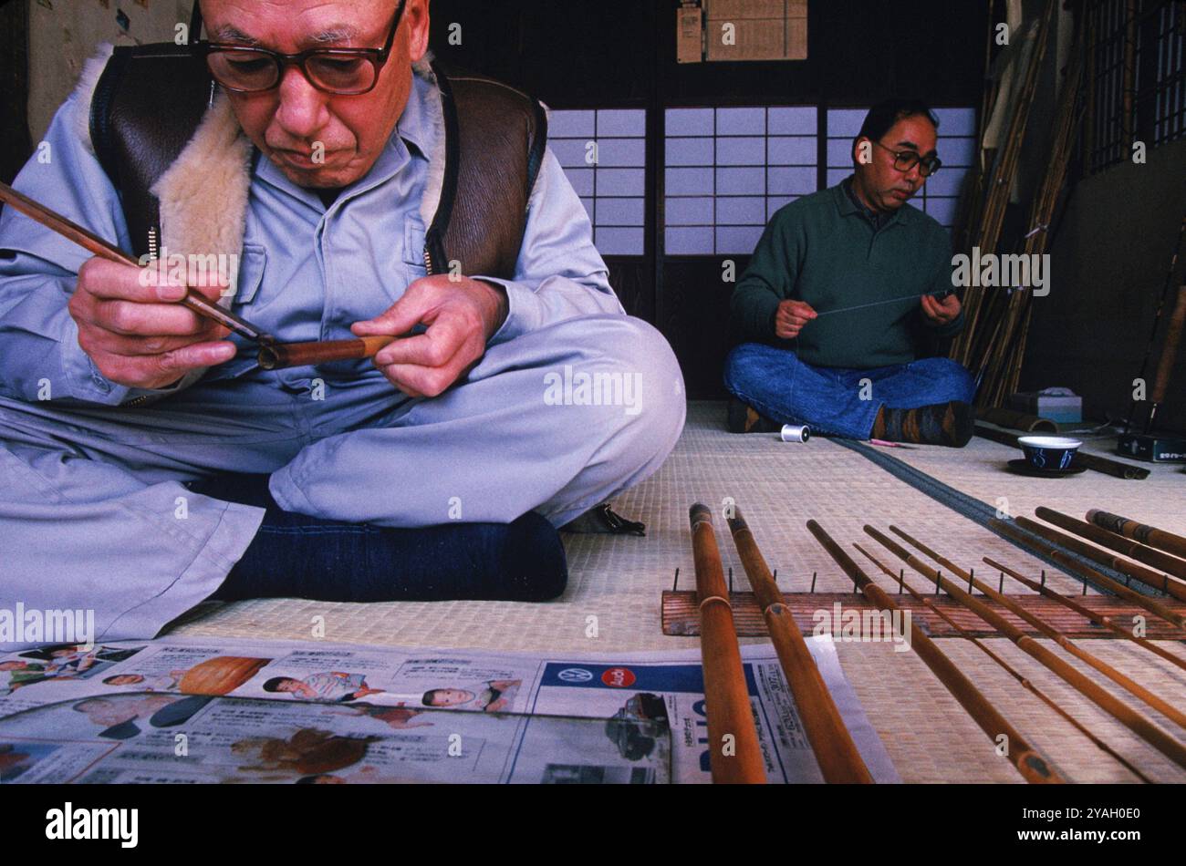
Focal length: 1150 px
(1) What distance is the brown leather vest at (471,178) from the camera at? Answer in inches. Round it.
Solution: Close to 50 in.
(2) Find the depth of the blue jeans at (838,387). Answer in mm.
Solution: It's roughly 2683 mm from the lens.
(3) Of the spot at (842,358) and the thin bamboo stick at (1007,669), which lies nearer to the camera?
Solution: Closer: the thin bamboo stick at (1007,669)
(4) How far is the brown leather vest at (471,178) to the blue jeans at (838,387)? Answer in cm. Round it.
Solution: ~159 cm
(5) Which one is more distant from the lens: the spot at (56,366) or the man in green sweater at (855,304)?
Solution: The man in green sweater at (855,304) is further away.
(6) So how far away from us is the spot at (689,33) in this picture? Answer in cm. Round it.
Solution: 384 cm, roughly.
